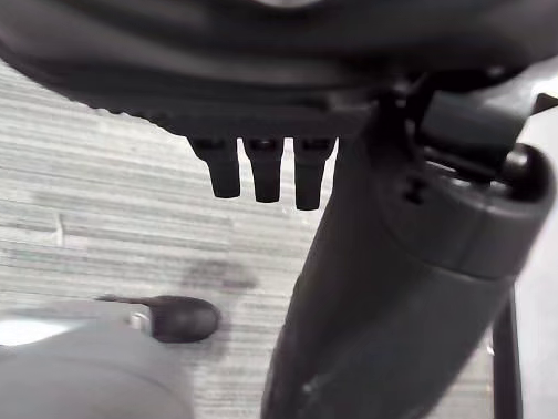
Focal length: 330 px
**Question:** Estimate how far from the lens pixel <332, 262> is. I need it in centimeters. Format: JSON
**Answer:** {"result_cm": 6.5}

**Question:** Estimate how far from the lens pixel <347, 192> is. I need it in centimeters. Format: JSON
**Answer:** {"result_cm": 6.0}

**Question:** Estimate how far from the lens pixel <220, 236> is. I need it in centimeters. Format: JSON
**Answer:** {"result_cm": 62.9}

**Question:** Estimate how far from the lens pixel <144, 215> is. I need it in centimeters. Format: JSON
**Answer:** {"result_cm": 61.8}

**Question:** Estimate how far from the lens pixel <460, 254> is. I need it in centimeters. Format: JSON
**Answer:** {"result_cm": 5.1}

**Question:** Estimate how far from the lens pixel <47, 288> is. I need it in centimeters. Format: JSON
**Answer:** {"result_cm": 56.8}

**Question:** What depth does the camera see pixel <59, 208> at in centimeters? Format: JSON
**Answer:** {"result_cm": 60.1}

